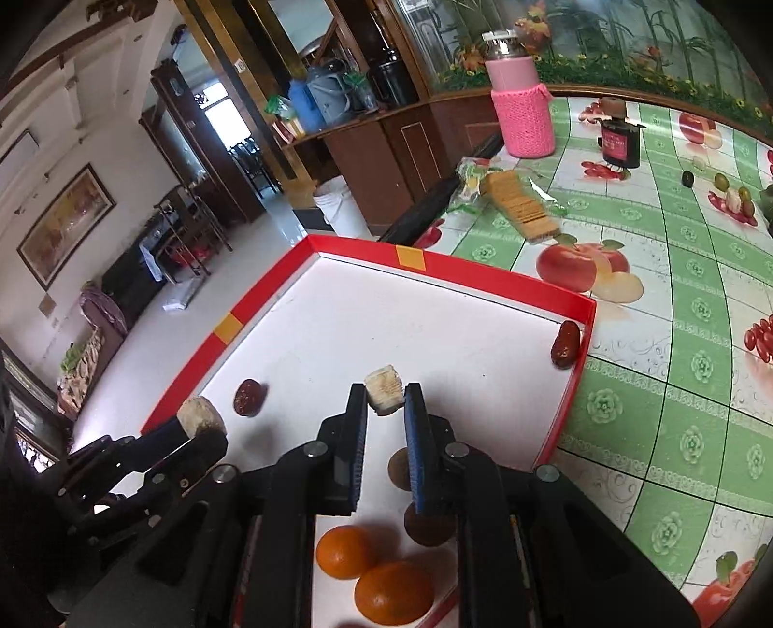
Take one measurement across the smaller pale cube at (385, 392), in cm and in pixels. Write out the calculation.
True span ≈ 1.8 cm
Edge pixels: (375, 371), (395, 411)
Apparent span = √((395 − 375)² + (411 − 371)²) = 45 px
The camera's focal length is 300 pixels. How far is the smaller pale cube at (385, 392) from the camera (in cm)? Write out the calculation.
Depth = focal length × true span / apparent span = 300 × 1.8 / 45 = 12.0 cm
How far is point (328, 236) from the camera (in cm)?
26.7
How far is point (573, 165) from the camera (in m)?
0.28
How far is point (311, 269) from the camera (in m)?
0.29
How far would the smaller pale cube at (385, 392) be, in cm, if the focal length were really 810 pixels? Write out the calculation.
Depth = focal length × true span / apparent span = 810 × 1.8 / 45 = 32.4 cm
